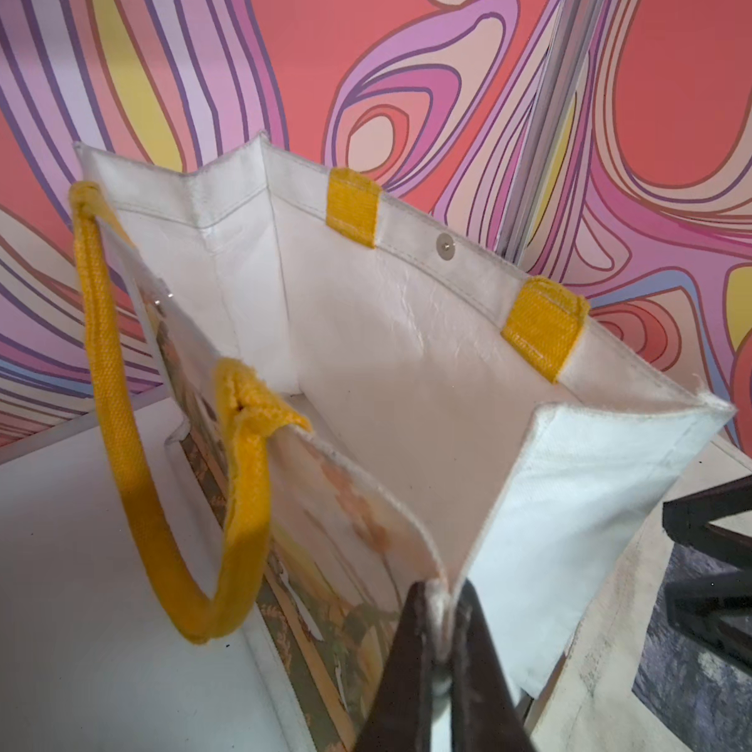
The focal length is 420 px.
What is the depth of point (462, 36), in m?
0.447
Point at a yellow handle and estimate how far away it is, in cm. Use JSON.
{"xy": [256, 424], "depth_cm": 11.5}
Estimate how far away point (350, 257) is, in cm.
27.0
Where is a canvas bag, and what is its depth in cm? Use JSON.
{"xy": [261, 270], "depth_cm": 32.8}
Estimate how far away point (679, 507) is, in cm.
18.9
